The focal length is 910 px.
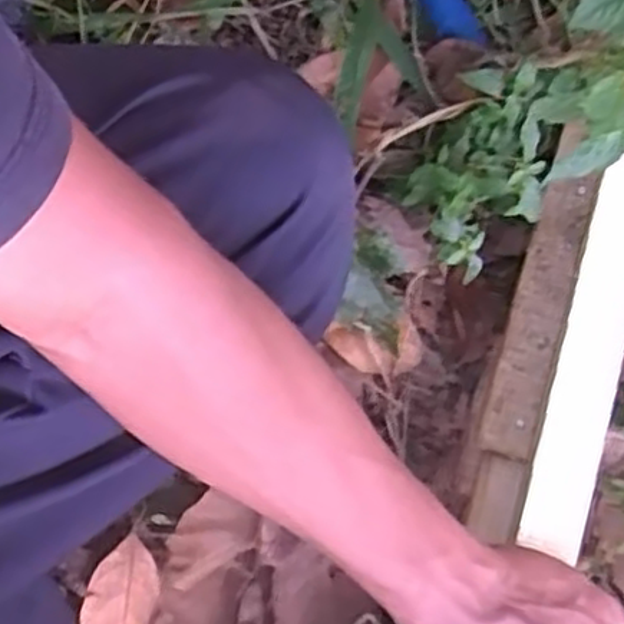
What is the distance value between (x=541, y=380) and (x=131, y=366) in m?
0.290

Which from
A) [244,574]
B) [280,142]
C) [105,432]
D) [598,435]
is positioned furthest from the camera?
[244,574]

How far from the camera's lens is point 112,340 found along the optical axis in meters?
0.300

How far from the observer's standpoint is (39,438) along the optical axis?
0.380 metres

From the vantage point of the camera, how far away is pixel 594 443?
0.484 meters

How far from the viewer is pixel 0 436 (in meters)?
0.374

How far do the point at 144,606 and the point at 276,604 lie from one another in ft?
0.241

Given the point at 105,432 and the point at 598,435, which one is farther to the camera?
the point at 598,435

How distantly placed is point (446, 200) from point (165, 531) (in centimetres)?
24.7

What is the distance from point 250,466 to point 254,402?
2.9cm

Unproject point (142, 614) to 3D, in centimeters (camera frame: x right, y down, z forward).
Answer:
(-9.6, 16.7, 52.0)

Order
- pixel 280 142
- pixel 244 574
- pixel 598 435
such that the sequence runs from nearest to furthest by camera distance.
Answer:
pixel 280 142 → pixel 598 435 → pixel 244 574

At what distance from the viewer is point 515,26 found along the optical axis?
1.846 ft

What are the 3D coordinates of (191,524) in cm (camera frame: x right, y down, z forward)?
(-7.0, 11.8, 52.5)

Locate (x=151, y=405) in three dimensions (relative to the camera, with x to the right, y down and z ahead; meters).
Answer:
(-0.058, 0.032, 0.324)

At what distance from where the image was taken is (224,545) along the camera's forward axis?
524mm

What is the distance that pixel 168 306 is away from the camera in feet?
0.978

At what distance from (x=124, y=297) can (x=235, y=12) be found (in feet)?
1.052

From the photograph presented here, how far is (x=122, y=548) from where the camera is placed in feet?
1.704

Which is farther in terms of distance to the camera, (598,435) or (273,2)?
(273,2)

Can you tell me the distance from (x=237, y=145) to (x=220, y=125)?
1.0 centimetres

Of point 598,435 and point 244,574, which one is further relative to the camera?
point 244,574

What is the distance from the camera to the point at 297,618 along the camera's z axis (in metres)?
0.530
